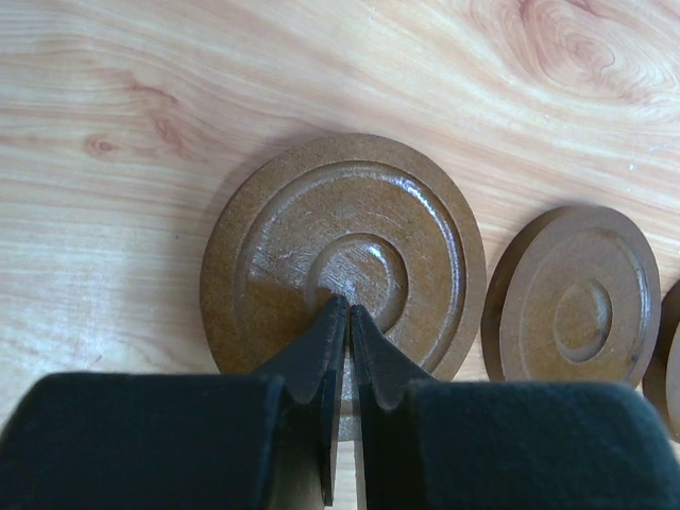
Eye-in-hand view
(1) The surface at x=606, y=366 and the surface at x=515, y=169: distance? (Unit: centimetres) Number only.
Solution: 11.0
(2) Camera distance of the surface at x=91, y=295? (Unit: centimetres) Number only.
Solution: 12.4
(3) How much further from the camera does the surface at x=606, y=366 appear to be than the surface at x=315, y=104? (Unit: centimetres) Number only.
Solution: 5.9
(4) how much deeper in the frame is the surface at x=368, y=90 than the surface at x=98, y=356
(Unit: centimetres) Number only.
Solution: 2.8
(5) How far is the surface at x=385, y=318 located from the surface at x=98, y=356? (Unit: centimetres) Number only.
Solution: 9.6
